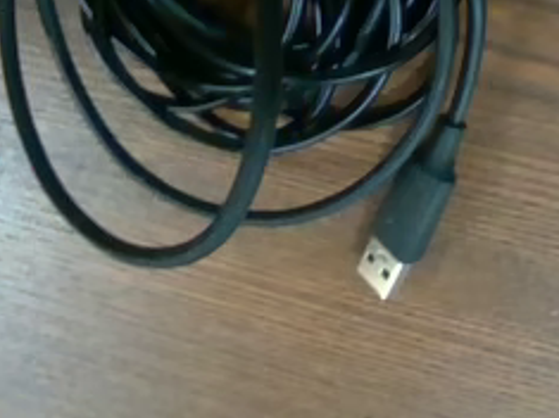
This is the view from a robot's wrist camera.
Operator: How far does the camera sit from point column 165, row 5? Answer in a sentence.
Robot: The camera's distance to point column 165, row 5 comes out to 18 cm.
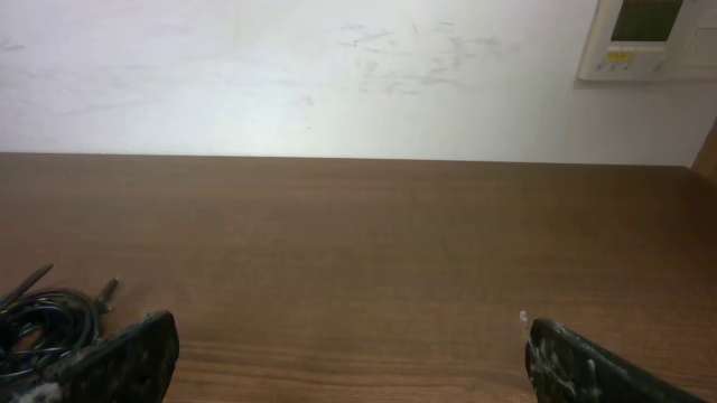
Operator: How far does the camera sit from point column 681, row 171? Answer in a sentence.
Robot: The camera's distance to point column 681, row 171 comes out to 60 cm.
